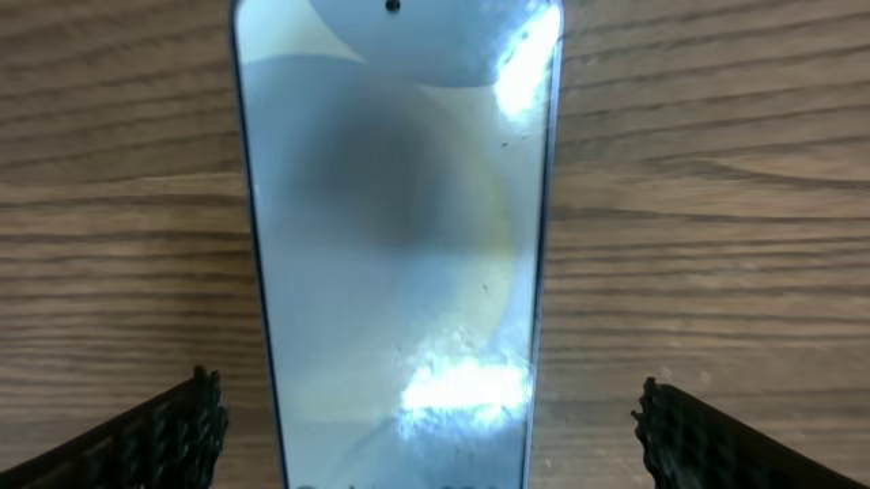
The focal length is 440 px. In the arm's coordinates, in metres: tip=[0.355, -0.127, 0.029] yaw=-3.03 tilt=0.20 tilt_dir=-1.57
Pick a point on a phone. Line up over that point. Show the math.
Phone: pixel (397, 88)
Where the gripper would land: (430, 343)
Gap right in the picture ≈ -0.008 m
Gap up in the picture ≈ 0.066 m
Picture right, in the arm's axes = (cos(yaw), sin(yaw)) = (cos(-3.03), sin(-3.03)) = (-0.994, -0.111)
Picture up, in the arm's axes = (-sin(yaw), cos(yaw)) = (0.111, -0.994)
Move = gap right × picture right + gap up × picture up = -0.008 × (-0.994, -0.111) + 0.066 × (0.111, -0.994) = (0.015, -0.065) m
New position = tip + move = (0.355, -0.127) + (0.015, -0.065) = (0.370, -0.192) m
Length of the move = √(0.015² + (-0.065)²) = 0.067 m
Lined up before the move (within 0.02 m)? 0.067 ≥ 0.02, so no
